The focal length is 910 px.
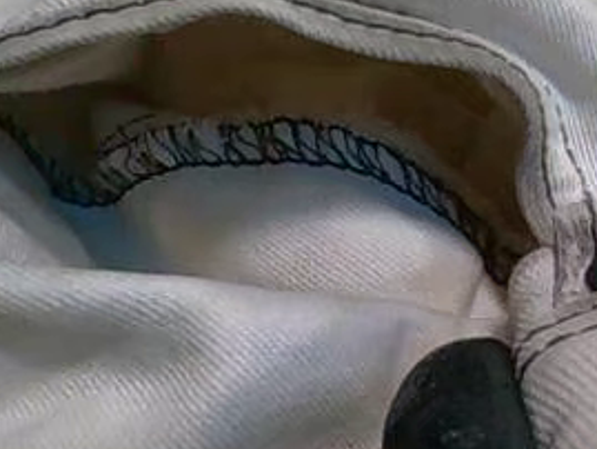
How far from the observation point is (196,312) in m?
0.101

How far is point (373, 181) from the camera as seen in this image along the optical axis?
112mm

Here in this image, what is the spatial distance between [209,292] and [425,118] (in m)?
0.034

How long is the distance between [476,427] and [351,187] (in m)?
0.049

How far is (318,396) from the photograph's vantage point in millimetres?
97

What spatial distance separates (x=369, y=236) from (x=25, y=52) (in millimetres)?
47

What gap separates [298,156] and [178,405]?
0.035 meters

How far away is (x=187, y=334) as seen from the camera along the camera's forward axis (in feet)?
0.325

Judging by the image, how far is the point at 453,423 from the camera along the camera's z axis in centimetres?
6.9

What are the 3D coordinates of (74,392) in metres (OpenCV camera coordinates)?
(-0.024, 0.018, 0.102)

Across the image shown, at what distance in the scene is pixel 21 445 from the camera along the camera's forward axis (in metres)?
0.099

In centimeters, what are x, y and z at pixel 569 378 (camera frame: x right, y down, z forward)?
(2.2, 1.3, 7.3)

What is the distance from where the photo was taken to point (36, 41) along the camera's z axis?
4.60 inches

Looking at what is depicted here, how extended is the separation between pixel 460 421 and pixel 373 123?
53 mm

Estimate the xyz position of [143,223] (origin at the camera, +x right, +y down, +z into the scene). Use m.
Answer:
(-0.019, 0.000, 0.122)

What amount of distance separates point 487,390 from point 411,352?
0.027 metres

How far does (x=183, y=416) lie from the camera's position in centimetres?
9.4

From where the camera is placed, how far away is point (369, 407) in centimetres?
9.7
